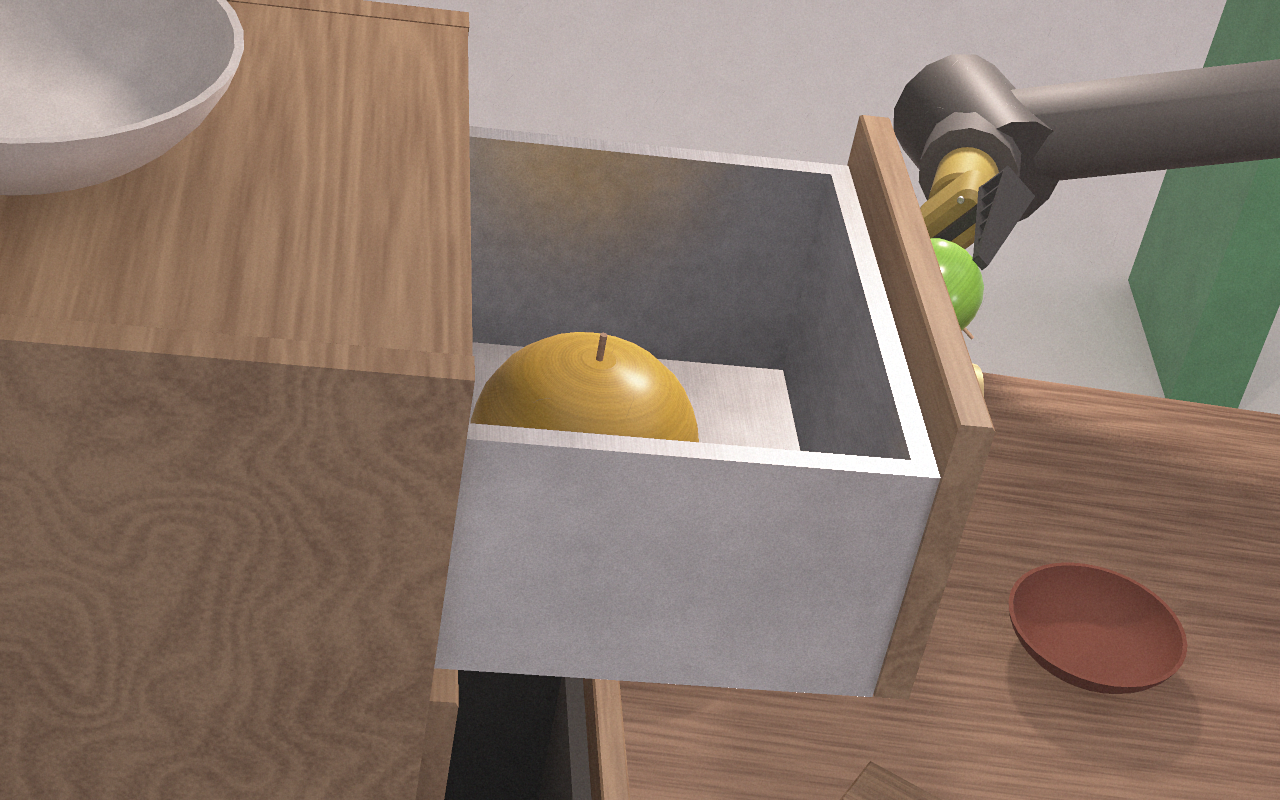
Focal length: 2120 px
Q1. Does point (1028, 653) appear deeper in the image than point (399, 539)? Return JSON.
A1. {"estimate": true}

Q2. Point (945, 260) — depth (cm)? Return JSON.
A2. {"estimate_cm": 128.4}

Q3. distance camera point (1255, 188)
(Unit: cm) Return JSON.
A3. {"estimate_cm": 267.2}

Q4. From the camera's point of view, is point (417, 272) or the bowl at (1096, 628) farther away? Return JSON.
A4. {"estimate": "bowl at (1096, 628)"}

